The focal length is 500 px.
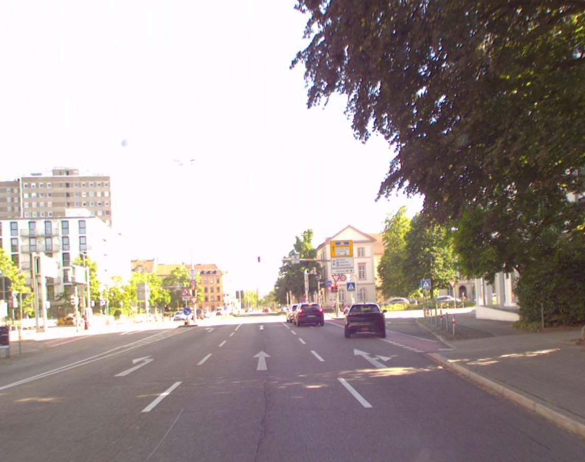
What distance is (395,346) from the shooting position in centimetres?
1694

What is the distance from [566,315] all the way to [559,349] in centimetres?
678

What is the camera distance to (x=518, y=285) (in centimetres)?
2018

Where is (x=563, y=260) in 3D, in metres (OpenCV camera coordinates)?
(10.04, 1.12, 18.66)

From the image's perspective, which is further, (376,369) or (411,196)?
(411,196)

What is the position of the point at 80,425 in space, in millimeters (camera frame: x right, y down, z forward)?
(-2831, 2567, 6400)

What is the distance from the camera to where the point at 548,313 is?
18.9 m

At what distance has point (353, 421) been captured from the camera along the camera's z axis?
6.34m

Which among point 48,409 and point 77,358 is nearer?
point 48,409

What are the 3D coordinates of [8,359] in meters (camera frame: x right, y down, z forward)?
(-11.14, 4.99, 19.11)

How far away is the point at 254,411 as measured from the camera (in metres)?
6.98

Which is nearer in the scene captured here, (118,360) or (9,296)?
(118,360)

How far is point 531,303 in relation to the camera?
19.2 metres

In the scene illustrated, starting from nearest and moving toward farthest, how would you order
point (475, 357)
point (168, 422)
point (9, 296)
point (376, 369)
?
point (168, 422), point (376, 369), point (475, 357), point (9, 296)

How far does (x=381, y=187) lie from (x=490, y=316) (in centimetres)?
1834

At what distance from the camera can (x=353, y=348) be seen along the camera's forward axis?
16611mm

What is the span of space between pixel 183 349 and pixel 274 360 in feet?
19.0

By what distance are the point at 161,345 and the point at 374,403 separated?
50.1 feet

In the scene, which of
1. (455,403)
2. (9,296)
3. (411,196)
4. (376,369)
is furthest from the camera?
(9,296)

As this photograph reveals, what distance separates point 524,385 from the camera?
7.94 m

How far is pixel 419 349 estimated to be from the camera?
15.7 metres

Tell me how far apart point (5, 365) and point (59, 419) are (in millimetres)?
12436

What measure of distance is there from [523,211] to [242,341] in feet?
39.0
